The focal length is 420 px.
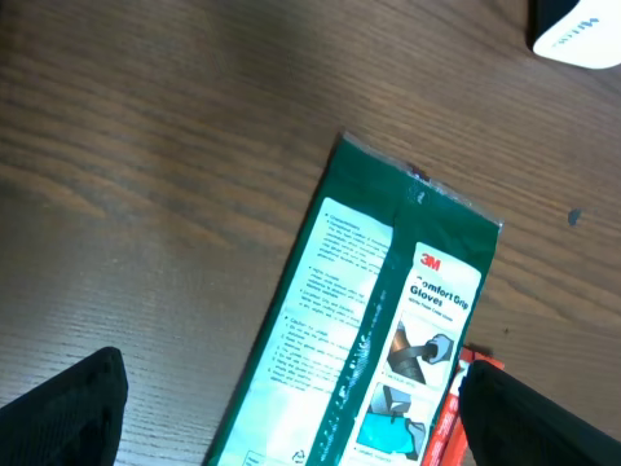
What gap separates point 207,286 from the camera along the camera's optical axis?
0.825ft

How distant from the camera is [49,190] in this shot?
0.226m

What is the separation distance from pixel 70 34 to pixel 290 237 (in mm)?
175

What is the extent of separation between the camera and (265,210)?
0.871 ft

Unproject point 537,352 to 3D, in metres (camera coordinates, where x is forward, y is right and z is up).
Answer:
(0.328, 0.174, -0.092)

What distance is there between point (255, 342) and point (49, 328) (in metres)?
0.116

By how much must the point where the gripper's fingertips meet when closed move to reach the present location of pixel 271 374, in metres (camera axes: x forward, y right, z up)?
(0.153, -0.018, -0.050)

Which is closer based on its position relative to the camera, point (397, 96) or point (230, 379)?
point (230, 379)

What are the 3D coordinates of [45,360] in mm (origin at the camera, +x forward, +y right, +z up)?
(222, -145, -70)

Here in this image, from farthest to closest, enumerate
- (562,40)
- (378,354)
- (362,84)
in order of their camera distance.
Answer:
(562,40) > (362,84) > (378,354)

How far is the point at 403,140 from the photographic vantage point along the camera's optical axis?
0.300 metres

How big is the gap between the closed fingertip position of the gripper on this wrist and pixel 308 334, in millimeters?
162

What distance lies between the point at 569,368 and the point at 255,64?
0.329 meters

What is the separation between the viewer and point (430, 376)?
28.0 cm

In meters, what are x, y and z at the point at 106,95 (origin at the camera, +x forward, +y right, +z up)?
(0.239, -0.119, 0.080)

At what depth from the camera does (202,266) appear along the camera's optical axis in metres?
0.251

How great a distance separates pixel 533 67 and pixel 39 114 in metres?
0.356

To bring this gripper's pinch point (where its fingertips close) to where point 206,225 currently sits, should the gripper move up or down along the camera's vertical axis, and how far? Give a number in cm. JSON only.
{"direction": "up", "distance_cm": 3.8}

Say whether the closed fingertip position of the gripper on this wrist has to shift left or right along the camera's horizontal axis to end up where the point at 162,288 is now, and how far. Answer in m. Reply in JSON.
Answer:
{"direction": "left", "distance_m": 0.082}

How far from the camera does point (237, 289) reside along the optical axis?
25.7cm

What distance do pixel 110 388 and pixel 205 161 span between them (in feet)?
0.599

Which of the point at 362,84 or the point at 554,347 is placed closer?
the point at 362,84

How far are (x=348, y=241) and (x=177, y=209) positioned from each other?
10.7cm

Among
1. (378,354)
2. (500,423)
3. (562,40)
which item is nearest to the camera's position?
(500,423)

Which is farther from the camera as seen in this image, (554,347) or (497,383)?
(554,347)

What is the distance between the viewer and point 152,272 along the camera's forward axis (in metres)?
0.242

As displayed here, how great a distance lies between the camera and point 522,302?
1.070 ft
